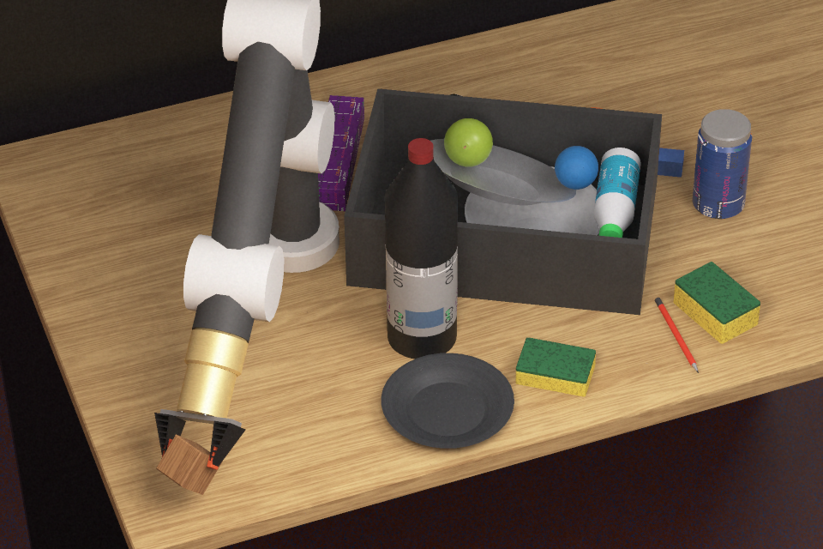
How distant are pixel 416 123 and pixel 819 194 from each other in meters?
0.55

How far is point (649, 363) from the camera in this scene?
3163 mm

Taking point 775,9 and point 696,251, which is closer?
point 696,251

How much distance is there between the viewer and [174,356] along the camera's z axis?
3179 mm

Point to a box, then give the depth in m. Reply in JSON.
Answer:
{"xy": [342, 152], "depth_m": 3.409}

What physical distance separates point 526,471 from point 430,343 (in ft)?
3.93

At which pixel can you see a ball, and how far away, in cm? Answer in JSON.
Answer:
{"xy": [576, 167], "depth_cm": 325.9}

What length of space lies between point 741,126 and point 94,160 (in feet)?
2.89

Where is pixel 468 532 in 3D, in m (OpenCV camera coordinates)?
(0.095, 0.429, 4.213)

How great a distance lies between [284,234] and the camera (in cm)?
327.6

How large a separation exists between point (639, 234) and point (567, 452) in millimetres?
1236

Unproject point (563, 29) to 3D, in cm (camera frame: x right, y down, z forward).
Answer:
(22.1, -35.5, 366.7)

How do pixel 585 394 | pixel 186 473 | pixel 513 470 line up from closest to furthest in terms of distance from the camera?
pixel 186 473 < pixel 585 394 < pixel 513 470

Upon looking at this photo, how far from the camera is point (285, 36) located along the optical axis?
117.42 inches

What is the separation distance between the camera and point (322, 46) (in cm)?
364.2

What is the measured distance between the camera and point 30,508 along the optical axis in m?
4.04

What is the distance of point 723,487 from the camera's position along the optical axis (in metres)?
4.28

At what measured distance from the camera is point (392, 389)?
3109mm

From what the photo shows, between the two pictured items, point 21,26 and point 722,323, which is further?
point 21,26
